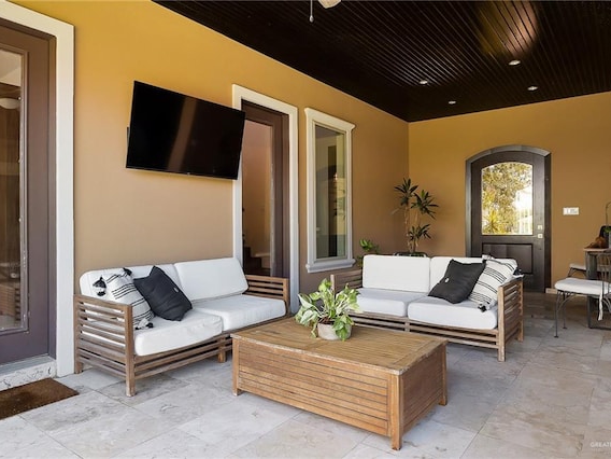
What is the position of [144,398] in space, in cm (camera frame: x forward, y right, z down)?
(281, -106, 111)

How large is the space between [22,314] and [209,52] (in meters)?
2.95

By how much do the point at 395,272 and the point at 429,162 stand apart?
4158mm

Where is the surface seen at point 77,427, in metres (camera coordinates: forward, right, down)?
(2.41, -1.28, 1.11)

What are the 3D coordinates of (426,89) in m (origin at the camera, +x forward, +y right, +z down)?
(6.33, 1.80, -2.07)

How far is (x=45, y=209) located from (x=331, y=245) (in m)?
3.79

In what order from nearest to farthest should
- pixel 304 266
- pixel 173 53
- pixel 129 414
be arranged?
pixel 129 414, pixel 173 53, pixel 304 266

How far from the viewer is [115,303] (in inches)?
113

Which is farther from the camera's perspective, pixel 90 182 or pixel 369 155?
pixel 369 155

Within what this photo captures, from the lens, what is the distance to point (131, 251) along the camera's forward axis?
372 centimetres

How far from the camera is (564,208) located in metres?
6.87

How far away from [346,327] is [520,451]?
1.09 metres

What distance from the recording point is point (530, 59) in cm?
523

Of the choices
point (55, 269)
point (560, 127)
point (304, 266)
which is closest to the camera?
point (55, 269)

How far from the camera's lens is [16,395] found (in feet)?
9.26

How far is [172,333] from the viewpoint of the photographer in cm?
304

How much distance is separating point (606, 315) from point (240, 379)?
4643mm

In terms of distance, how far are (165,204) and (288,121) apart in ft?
6.93

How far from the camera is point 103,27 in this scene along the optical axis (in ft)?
11.6

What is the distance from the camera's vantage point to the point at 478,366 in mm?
3358

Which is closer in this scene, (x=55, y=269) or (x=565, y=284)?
(x=55, y=269)

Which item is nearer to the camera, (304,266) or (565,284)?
(565,284)

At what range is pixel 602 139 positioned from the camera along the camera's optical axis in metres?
6.54
